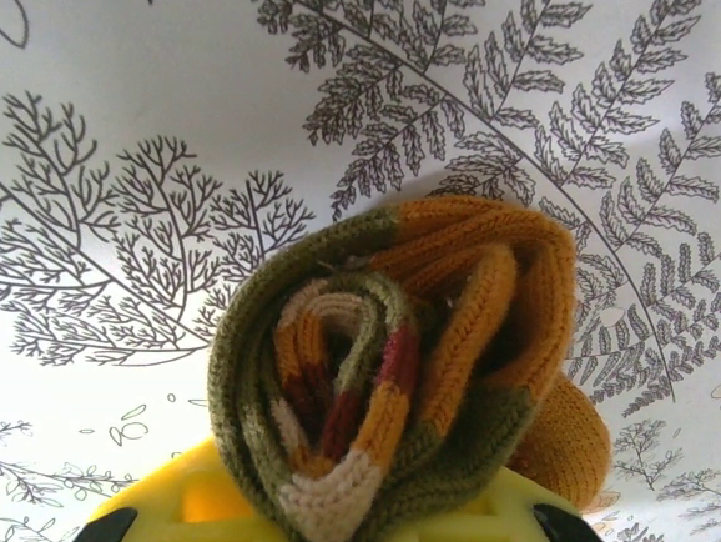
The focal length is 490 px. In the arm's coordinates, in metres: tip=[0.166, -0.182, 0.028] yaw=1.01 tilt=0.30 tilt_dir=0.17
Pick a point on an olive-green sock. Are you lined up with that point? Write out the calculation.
Olive-green sock: pixel (397, 371)
Going straight down, the gripper lands at: (316, 373)
Offset right in the image: about 0.008 m
Offset up in the image: about 0.033 m
Image right, in the arm's axes = (cos(yaw), sin(yaw)) = (cos(1.01), sin(1.01)) = (0.532, 0.847)
Image up, in the arm's axes = (-sin(yaw), cos(yaw)) = (-0.847, 0.532)
Move = offset right * image right + offset up * image up = 0.008 * (0.532, 0.847) + 0.033 * (-0.847, 0.532) = (-0.024, 0.024) m
New position = tip + move = (0.166, -0.182) + (-0.024, 0.024) = (0.142, -0.158) m
Distance to move = sqrt((-0.024)^2 + 0.024^2) = 0.034 m
Lined up (within 0.02 m)? 0.034 >= 0.02, so no
